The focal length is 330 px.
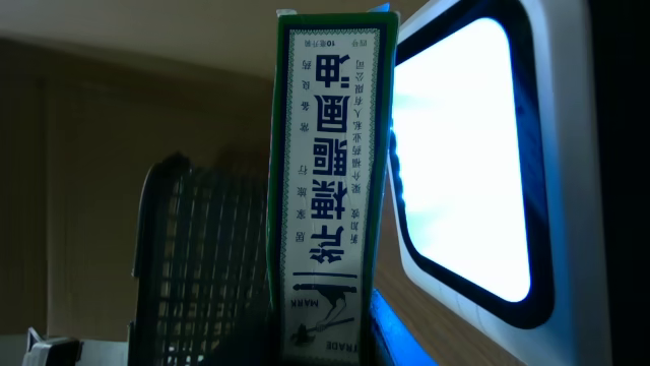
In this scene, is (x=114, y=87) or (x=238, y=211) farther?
(x=114, y=87)

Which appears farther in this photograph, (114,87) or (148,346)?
(114,87)

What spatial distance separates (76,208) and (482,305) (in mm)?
1028

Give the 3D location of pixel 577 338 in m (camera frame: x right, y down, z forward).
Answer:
(0.053, 0.032, 0.068)

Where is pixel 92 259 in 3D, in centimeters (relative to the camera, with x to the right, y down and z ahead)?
(-62.5, 21.2, 89.1)

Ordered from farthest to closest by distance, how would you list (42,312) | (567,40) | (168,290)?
(42,312) → (168,290) → (567,40)

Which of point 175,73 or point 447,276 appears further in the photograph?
point 175,73

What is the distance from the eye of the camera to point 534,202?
6.9cm

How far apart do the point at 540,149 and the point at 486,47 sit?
0.081 feet

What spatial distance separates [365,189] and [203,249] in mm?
531

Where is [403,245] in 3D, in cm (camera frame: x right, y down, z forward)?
(3.3, 2.6, 13.3)

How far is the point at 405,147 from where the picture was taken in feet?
0.381

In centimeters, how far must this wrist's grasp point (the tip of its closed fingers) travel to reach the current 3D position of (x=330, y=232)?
3.3

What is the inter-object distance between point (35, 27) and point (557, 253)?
0.993 m

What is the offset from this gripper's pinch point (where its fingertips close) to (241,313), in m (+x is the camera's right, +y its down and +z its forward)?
(-0.145, 0.202, 0.496)

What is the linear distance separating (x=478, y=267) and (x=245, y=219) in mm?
523

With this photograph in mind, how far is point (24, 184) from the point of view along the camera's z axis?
82.1 centimetres

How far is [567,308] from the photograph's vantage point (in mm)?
68

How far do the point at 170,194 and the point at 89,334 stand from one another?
743 millimetres

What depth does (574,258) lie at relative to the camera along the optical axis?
0.216 ft

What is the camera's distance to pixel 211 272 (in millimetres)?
559

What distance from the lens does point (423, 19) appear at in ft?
0.301

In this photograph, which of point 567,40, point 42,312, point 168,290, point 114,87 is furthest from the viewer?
point 42,312

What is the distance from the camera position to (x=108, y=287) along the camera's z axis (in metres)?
0.917

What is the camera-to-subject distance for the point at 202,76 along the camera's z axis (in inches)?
32.07

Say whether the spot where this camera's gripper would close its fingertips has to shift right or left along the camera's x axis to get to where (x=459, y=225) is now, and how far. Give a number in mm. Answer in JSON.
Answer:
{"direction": "right", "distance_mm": 39}

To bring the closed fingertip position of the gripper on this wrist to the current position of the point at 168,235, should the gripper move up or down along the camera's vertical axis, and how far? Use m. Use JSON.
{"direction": "down", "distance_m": 0.050}
